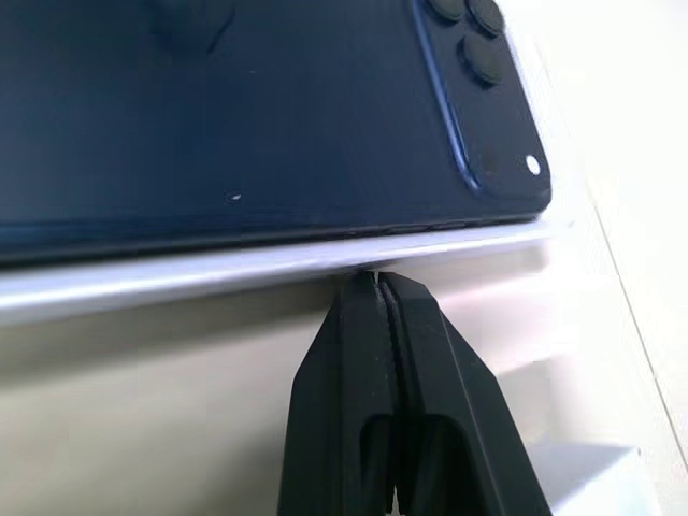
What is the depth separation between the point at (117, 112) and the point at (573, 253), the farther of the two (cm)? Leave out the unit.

10.4

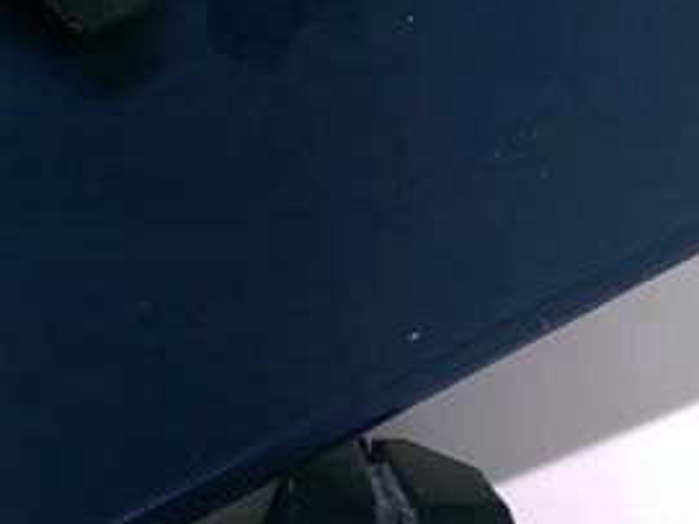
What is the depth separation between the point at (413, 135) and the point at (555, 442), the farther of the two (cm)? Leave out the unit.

2.9

